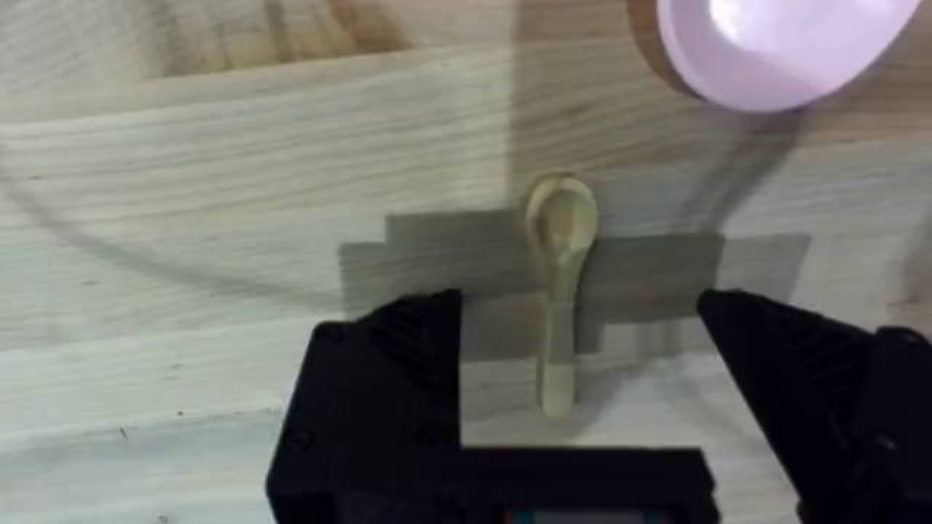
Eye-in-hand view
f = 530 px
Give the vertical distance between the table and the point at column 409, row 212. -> 0.0 inches
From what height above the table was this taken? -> 6.9 inches
